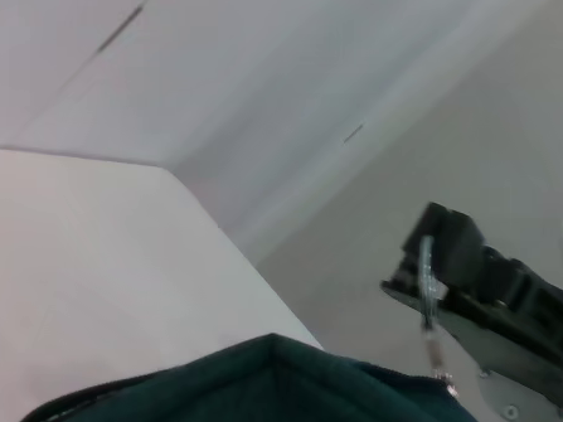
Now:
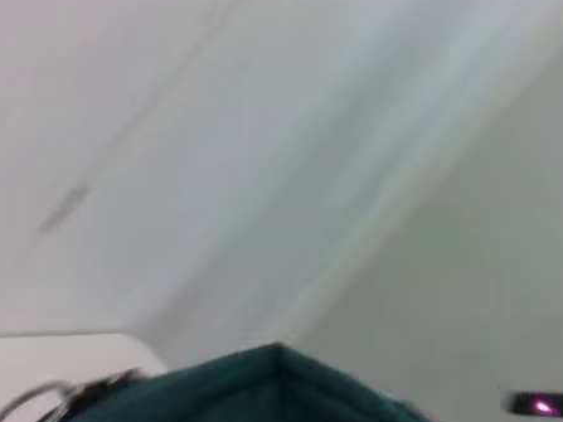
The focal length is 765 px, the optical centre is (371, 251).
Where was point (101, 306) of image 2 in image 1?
[143, 137]
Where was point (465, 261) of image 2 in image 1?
[501, 136]
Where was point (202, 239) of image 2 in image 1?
[243, 82]
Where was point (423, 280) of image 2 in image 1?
[457, 152]
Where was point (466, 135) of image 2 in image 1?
[519, 2]
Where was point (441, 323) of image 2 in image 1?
[469, 196]
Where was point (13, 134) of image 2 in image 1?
out of view
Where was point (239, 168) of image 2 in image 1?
[287, 9]
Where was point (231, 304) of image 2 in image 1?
[266, 153]
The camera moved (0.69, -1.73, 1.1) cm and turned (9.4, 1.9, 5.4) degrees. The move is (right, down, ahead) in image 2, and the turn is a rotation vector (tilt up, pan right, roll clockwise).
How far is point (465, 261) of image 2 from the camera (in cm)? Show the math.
Match in image 1: (501, 136)
Lens distortion: small
With the camera's turn undone = (501, 136) rotated by (-9.4, -1.9, -5.4) degrees = (468, 252)
Disparity in y = 252 − 261 = -9 px, too small to triangulate
Depth by eye ≈ 156.5 cm
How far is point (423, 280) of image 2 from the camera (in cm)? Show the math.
Match in image 1: (457, 152)
Lens distortion: small
With the camera's turn undone = (457, 152) rotated by (-9.4, -1.9, -5.4) degrees = (427, 272)
Disparity in y = 272 − 280 = -8 px, too small to triangulate
Depth by eye ≈ 156.6 cm
